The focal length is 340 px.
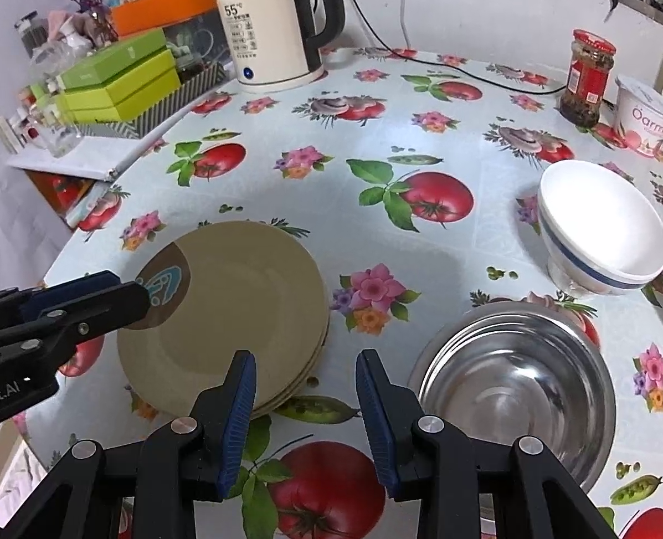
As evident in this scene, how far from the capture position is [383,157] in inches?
13.24

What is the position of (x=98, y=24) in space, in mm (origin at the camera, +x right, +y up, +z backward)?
(-586, 648, -554)

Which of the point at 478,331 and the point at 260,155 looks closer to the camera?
the point at 478,331

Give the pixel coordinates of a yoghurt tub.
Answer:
(646, 117)

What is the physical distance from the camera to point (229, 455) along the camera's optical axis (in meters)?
0.072

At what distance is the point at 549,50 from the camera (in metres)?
0.438

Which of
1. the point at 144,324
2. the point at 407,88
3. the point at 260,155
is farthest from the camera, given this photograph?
the point at 407,88

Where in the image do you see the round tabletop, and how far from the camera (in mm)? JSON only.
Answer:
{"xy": [469, 249], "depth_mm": 255}

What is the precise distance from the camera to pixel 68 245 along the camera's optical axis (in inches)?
12.58

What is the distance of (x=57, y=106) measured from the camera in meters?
0.476

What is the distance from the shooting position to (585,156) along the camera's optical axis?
31.8cm

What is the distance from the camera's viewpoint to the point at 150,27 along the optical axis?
19.51 inches

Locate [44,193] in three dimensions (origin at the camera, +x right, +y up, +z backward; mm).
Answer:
(-923, 253, -793)

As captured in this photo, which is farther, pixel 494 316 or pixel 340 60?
pixel 340 60

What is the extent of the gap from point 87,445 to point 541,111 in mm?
560

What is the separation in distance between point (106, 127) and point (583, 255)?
2.208 ft

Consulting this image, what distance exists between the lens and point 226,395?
0.290 feet

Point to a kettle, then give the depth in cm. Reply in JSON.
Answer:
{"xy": [272, 34], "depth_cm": 39.8}

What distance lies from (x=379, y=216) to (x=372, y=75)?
0.326 meters

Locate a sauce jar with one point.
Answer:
(587, 78)

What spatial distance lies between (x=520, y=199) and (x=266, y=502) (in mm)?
319
